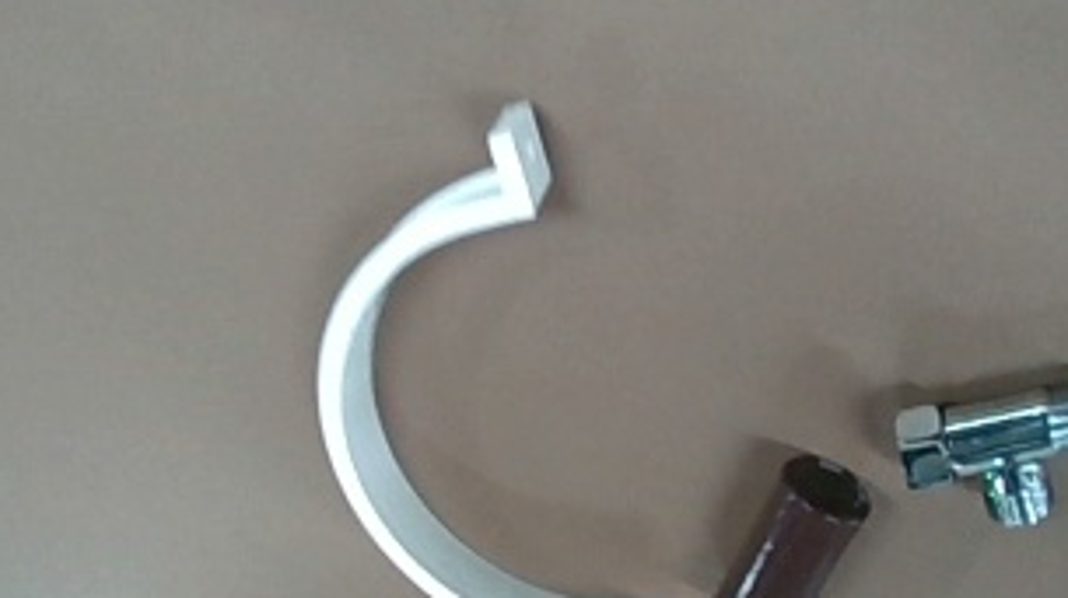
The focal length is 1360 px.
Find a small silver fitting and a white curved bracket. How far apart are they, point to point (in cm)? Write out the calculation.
Small silver fitting: pixel (999, 442), depth ≈ 38.6 cm
White curved bracket: pixel (502, 197), depth ≈ 38.4 cm
Offset in the image plane ≈ 15.7 cm
Depth offset = 38.6 − 38.4 = 0.2 cm
Total distance = √(offset in the image plane² + depth offset²) = √(15.7² + 0.2²) = 15.7 cm
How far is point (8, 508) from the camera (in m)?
0.514
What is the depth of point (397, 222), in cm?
42.2
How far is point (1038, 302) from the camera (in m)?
0.385
